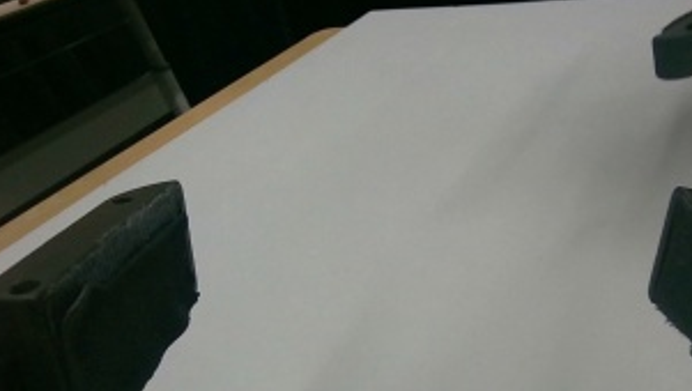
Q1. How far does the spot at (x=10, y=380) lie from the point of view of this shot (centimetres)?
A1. approximately 6.5 cm

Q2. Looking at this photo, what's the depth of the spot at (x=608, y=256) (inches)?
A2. approximately 8.7 in

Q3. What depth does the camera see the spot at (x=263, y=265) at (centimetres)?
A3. approximately 28.9 cm

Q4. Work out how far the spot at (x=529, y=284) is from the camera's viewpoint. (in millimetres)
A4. approximately 221 mm

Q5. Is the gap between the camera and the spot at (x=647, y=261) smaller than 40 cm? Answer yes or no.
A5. yes

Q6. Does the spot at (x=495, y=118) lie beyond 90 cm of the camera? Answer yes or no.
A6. no

